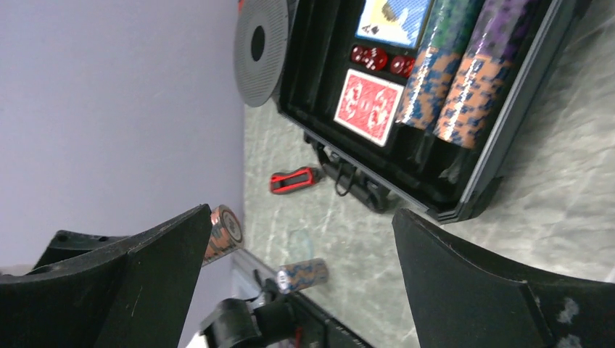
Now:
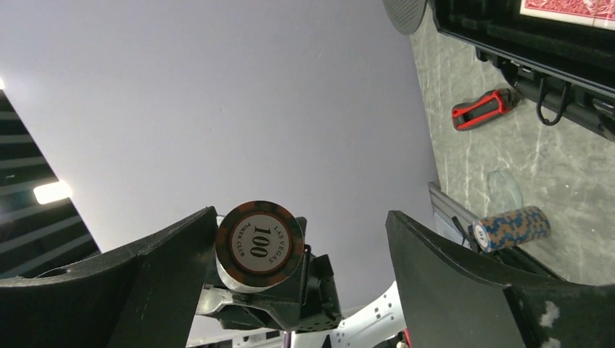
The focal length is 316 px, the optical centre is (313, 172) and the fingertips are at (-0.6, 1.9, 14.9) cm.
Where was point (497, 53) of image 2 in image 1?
[319, 139]
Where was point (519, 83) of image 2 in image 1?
[326, 164]
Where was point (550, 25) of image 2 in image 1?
[350, 132]
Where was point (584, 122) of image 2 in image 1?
[359, 197]
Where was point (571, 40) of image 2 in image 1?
[360, 144]
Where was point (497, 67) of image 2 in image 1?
[315, 149]
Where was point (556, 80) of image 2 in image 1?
[349, 167]
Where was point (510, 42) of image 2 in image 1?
[327, 135]
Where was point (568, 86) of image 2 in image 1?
[355, 172]
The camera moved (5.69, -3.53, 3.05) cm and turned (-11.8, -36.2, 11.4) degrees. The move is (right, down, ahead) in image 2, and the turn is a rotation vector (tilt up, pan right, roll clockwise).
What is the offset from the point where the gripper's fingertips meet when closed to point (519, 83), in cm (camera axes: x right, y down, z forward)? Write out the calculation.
In image 1: (326, 164)
Lens distortion: small, but the shift is too small to rely on once the turn is undone
Depth ≈ 29.3 cm
Right of the camera ≈ 19.4 cm
Down from the camera ≈ -8.3 cm
From the fingertips = (right, down, depth) − fingertips = (19.4, -8.3, 29.3) − (-0.6, 1.9, 14.9) = (20.0, -10.2, 14.4) cm
Between the fingers? no
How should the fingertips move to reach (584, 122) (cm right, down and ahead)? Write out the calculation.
In image 1: (359, 197)
Lens distortion: small, but the shift is too small to rely on once the turn is undone
Depth ≈ 24.0 cm
Right of the camera ≈ 20.9 cm
Down from the camera ≈ -3.8 cm
From the fingertips = (right, down, depth) − fingertips = (20.9, -3.8, 24.0) − (-0.6, 1.9, 14.9) = (21.5, -5.7, 9.1) cm
Between the fingers? no
